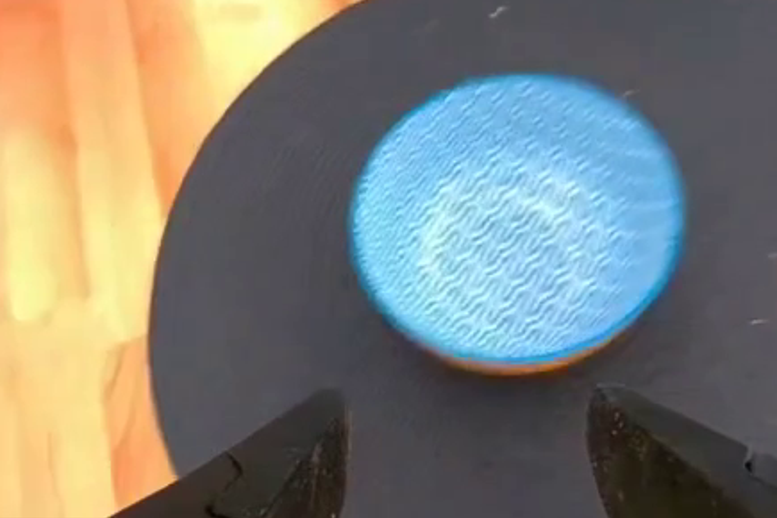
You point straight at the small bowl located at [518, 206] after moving 2.7 centimetres to the right and 1.2 centimetres up.
